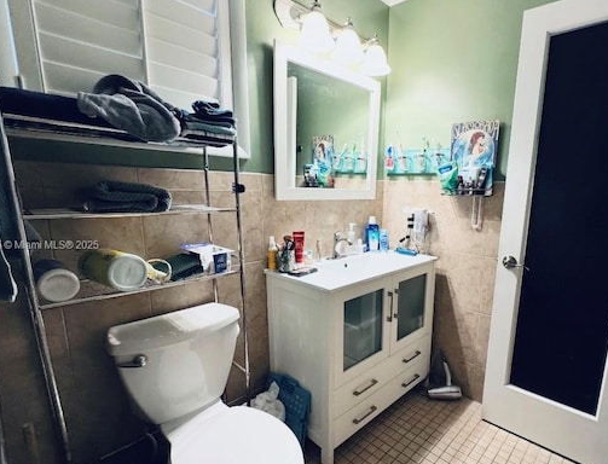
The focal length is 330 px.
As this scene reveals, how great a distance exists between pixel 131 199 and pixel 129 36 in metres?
0.63

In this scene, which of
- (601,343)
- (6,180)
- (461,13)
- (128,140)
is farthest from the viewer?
(461,13)

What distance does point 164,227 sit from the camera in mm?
1351

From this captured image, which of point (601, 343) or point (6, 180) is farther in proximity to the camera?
point (601, 343)

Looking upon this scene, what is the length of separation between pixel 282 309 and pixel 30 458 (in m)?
0.99

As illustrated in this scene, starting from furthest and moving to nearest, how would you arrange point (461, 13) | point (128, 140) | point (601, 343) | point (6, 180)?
point (461, 13) → point (601, 343) → point (128, 140) → point (6, 180)

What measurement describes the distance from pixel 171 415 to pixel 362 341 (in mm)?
865

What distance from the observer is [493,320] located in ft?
5.33

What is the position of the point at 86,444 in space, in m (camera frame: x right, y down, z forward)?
(-0.79, 0.78, 1.24)

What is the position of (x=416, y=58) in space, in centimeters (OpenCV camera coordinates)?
(68, -103, 195)

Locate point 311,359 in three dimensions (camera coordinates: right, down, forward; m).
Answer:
(0.04, 0.59, 1.47)

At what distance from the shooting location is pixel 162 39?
1325 millimetres

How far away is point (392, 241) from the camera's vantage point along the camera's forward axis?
2.18 meters

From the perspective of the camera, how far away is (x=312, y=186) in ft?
5.93

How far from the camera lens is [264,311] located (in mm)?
1674

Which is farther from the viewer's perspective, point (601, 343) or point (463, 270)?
point (463, 270)

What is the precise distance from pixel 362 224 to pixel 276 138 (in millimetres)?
809

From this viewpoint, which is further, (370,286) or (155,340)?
(370,286)

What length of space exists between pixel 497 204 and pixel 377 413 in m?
1.28

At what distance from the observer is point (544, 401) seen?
1.48 m

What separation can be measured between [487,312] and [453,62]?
142 centimetres

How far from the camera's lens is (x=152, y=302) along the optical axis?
135 cm

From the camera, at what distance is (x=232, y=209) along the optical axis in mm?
1320
